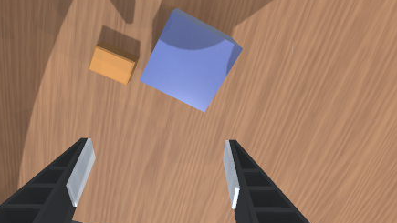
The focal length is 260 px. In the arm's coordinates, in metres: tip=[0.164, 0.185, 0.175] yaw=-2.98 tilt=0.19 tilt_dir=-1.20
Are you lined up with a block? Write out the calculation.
Block: at (190, 60)
Going straight down, the gripper lands at: (171, 91)
Error right in the picture ≈ 0.014 m
Error up in the picture ≈ 0.035 m
Picture right, in the arm's axes = (cos(yaw), sin(yaw)) = (cos(-2.98), sin(-2.98)) = (-0.987, -0.161)
Picture up, in the arm's axes = (-sin(yaw), cos(yaw)) = (0.161, -0.987)
Move = error right × picture right + error up × picture up = 0.014 × (-0.987, -0.161) + 0.035 × (0.161, -0.987) = (-0.008, -0.037) m
Target = tip + move = (0.164, 0.185) + (-0.008, -0.037) = (0.156, 0.148) m
Length of the move = √((-0.008)² + (-0.037)²) = 0.038 m
Lined up (within 0.02 m)? 0.038 ≥ 0.02, so no
